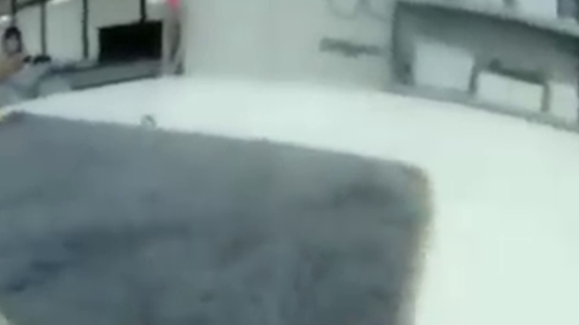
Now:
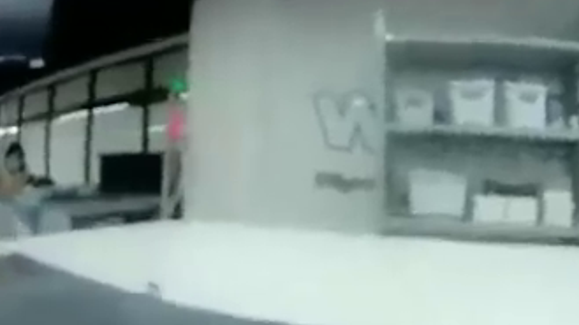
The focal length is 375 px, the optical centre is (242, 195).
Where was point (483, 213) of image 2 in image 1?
[487, 90]
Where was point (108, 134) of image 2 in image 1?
[104, 7]
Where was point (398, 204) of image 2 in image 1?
[403, 73]
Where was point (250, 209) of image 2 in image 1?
[252, 73]
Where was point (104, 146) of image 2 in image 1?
[101, 19]
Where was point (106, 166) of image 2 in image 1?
[104, 38]
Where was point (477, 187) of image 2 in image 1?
[484, 65]
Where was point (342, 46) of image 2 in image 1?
out of view
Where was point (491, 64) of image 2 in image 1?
out of view
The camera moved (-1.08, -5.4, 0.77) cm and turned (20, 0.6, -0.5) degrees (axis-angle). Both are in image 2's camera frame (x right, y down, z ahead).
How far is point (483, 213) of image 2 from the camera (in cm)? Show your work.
Same point in image 1: (487, 90)
Lens distortion: too large to triangulate
Depth by eye: about 200.9 cm
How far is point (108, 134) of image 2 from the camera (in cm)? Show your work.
Same point in image 1: (104, 7)
Lens distortion: too large to triangulate
Depth by eye: about 427.3 cm
